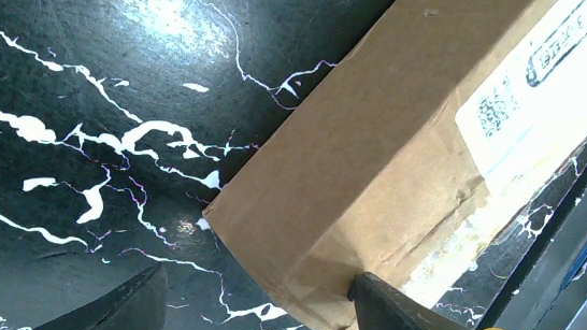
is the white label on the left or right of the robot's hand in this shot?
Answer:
right
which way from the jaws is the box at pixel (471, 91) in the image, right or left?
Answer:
right
